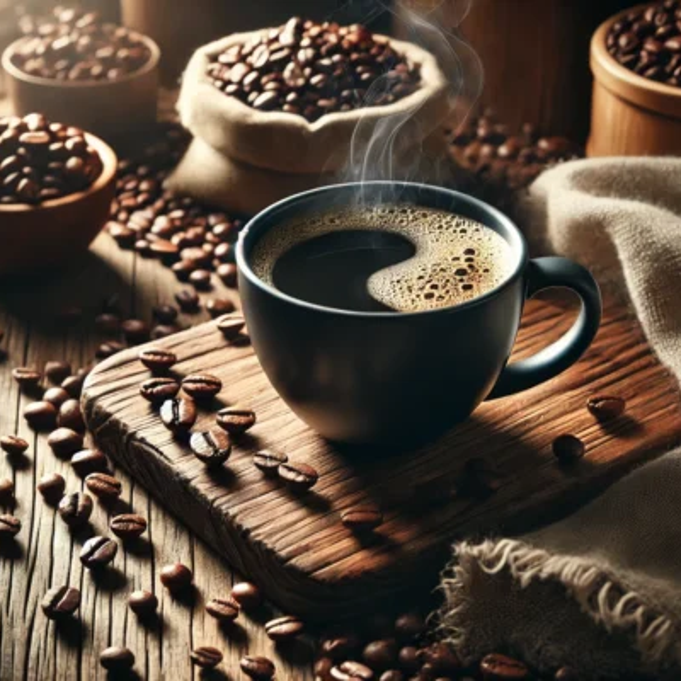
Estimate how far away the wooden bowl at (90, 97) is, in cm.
89.5
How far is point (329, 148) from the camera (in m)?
0.818
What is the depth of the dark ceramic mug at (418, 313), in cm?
62.8
